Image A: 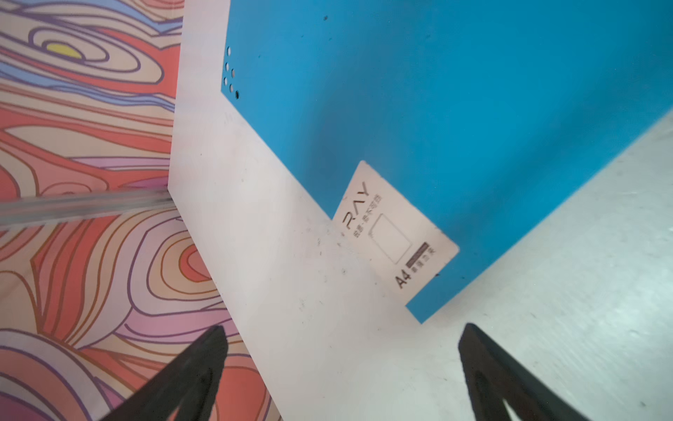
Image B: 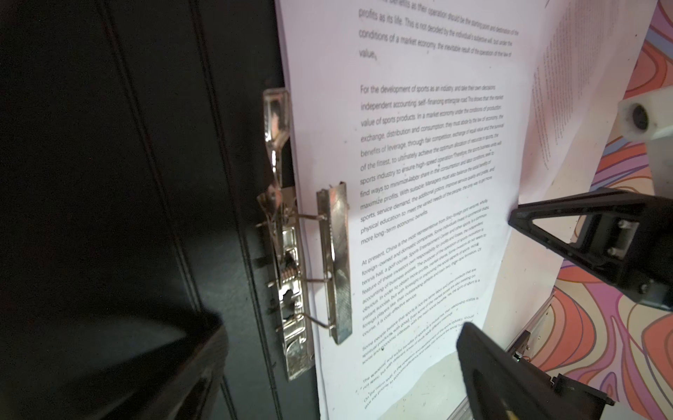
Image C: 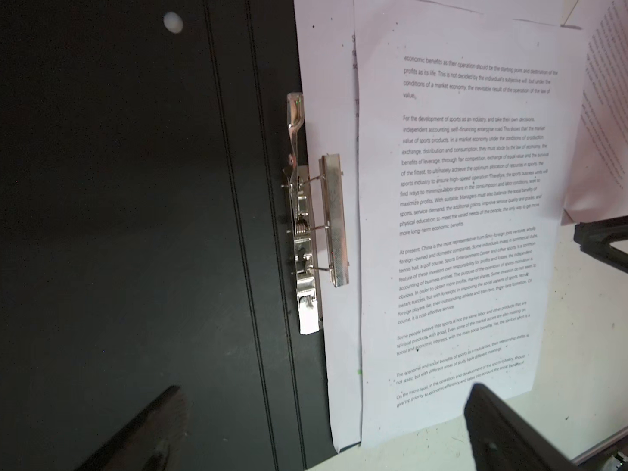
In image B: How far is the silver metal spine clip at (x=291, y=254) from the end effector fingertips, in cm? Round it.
4

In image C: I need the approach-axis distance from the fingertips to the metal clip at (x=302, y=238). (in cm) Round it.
9

